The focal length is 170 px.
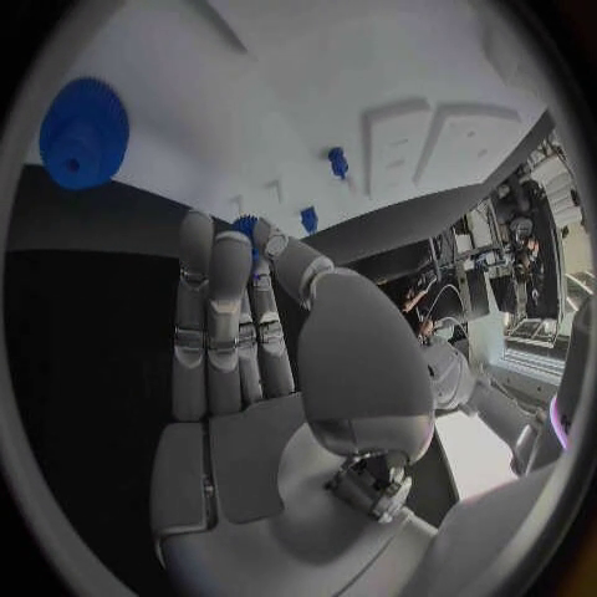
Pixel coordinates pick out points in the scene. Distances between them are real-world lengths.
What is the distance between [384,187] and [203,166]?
0.620 feet

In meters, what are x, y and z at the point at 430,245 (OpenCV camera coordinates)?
(0.946, -0.289, 0.905)

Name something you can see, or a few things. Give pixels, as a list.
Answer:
- large blue gear (83, 132)

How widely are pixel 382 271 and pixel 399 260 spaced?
0.162 m

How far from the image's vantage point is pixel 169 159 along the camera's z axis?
3.13 inches

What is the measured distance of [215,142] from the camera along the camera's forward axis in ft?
0.274

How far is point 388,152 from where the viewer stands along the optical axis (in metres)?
0.110

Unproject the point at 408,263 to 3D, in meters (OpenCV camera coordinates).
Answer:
(0.906, -0.220, 1.129)

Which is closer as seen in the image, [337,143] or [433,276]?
[337,143]

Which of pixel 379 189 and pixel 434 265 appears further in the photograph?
pixel 434 265

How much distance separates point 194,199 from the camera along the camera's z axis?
12.6 cm

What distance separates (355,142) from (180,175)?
5.36 inches

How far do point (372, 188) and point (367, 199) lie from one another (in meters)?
0.033

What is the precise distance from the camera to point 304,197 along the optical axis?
172mm

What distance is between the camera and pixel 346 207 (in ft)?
0.689

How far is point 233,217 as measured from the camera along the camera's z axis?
0.172 metres

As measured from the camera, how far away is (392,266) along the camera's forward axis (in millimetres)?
1205

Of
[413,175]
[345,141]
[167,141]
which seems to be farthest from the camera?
[413,175]
